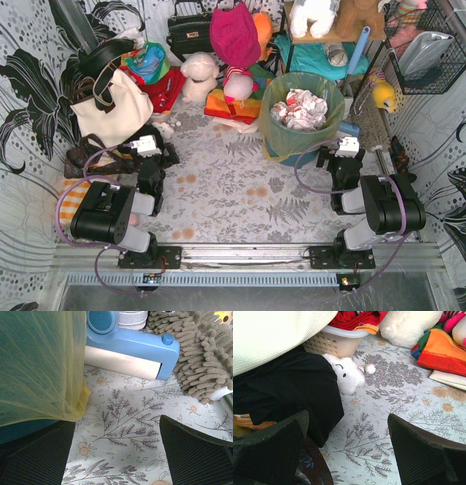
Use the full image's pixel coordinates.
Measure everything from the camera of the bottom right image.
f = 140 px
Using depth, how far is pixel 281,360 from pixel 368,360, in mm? Looks like 223 mm.
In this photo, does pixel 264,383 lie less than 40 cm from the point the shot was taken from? yep
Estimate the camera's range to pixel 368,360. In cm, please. 36.0 cm, roughly.
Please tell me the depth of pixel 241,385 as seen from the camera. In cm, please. I'd estimate 18.8 cm.
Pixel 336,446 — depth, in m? 0.241 m.
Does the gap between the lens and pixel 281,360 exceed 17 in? nope
